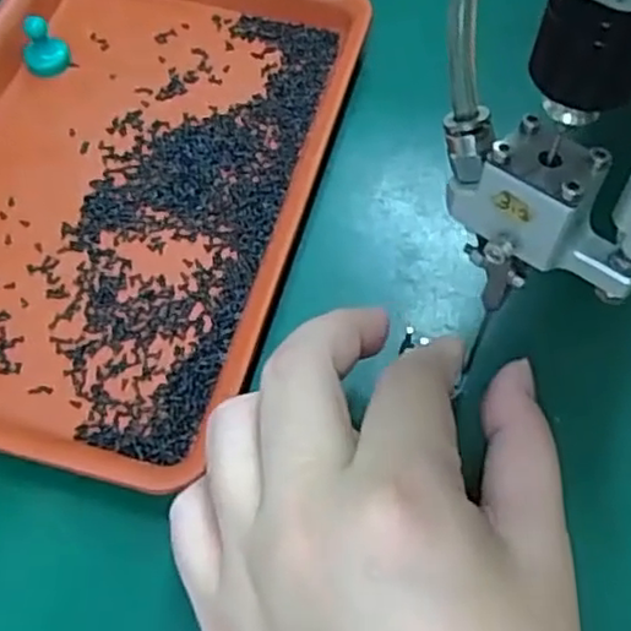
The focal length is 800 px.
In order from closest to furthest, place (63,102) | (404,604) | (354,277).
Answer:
1. (404,604)
2. (354,277)
3. (63,102)

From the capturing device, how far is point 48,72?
13.74 inches

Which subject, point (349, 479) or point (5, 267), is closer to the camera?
point (349, 479)

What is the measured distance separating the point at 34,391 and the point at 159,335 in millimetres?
46

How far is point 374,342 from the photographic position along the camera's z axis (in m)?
0.24

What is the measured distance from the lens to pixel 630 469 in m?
0.27

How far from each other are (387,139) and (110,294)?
0.13 metres

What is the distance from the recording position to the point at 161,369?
0.28 m

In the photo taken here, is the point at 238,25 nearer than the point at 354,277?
No

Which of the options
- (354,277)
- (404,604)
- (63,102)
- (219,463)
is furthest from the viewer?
(63,102)

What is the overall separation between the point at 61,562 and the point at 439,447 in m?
0.14

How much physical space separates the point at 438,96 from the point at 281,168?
0.253 ft

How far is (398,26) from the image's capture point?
348 mm

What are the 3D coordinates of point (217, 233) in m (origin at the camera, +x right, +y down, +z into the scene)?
(-0.038, -0.032, 0.311)

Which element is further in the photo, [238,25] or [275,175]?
[238,25]

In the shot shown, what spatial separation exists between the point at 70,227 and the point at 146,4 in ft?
0.42

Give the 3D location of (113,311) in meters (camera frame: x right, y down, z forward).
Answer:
(-0.074, -0.001, 0.296)

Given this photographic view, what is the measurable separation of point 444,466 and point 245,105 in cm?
20.7

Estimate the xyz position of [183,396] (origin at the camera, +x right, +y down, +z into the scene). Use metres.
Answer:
(-0.045, 0.028, 0.278)

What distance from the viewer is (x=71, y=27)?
0.36 meters

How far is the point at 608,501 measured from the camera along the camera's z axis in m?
0.27

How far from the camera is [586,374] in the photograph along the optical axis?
0.920 ft

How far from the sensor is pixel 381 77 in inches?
13.41
